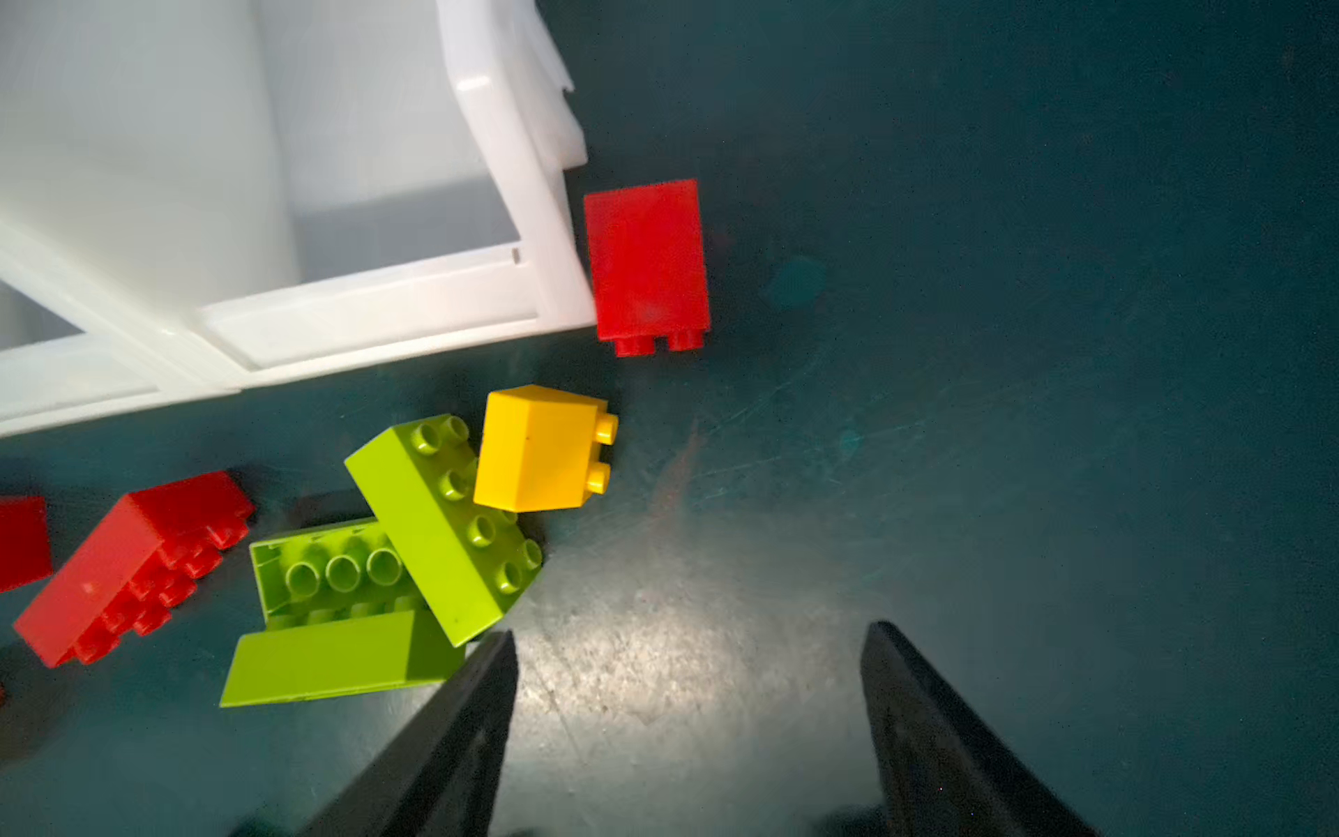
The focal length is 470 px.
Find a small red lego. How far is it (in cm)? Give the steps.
Pixel: (644, 224)
Endpoints: (593, 274), (704, 263)
Size in pixels = sqrt((704 - 593)**2 + (274 - 263)**2) = 112 px
True size ~ 3.1 cm
Distance from the camera = focal length * true size / size in pixels = 470 * 3.1 / 112 = 13.0 cm
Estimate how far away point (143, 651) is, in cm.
19.0
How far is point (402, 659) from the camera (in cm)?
14.4
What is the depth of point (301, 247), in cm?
16.8
